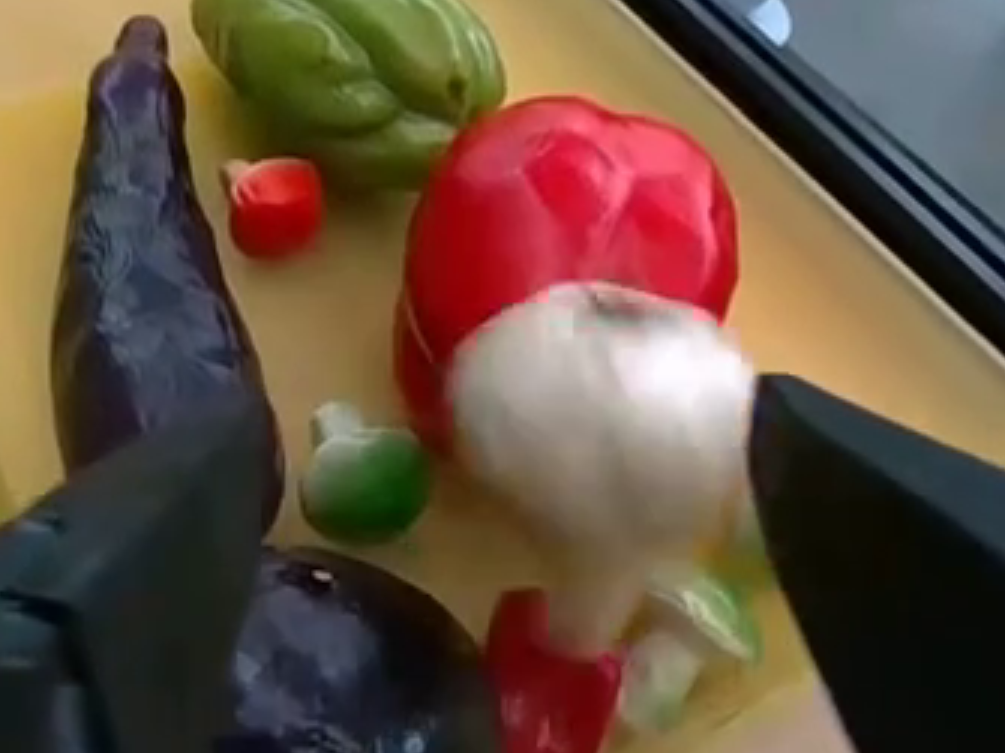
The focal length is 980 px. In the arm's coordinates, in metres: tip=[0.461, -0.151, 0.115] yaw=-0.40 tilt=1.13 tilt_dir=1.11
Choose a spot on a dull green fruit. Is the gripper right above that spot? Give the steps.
Dull green fruit: at (355, 55)
Where the gripper would land: (420, 654)
Offset right in the picture ~ -0.017 m
Offset up in the picture ~ 0.148 m
Picture right, in the arm's axes = (cos(yaw), sin(yaw)) = (cos(-0.40), sin(-0.40)) = (0.921, -0.389)
Picture up, in the arm's axes = (-sin(yaw), cos(yaw)) = (0.389, 0.921)
Move = offset right * picture right + offset up * picture up = -0.017 * (0.921, -0.389) + 0.148 * (0.389, 0.921) = (0.042, 0.143) m
New position = tip + move = (0.461, -0.151) + (0.042, 0.143) = (0.503, -0.008) m
Distance to move = sqrt(0.042**2 + 0.143**2) = 0.149 m
Lined up (within 0.02 m)? 0.149 >= 0.02, so no
